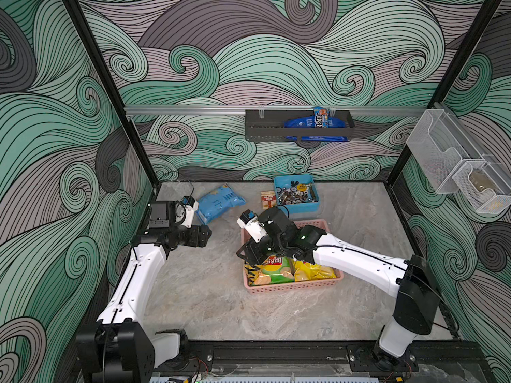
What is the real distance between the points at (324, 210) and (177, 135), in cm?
74.1
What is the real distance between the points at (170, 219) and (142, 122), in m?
0.593
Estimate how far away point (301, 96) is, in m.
0.949
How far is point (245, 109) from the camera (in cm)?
96.0
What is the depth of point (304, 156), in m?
1.173
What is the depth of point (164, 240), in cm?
56.8
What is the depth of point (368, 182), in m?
1.246
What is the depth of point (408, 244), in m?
1.009
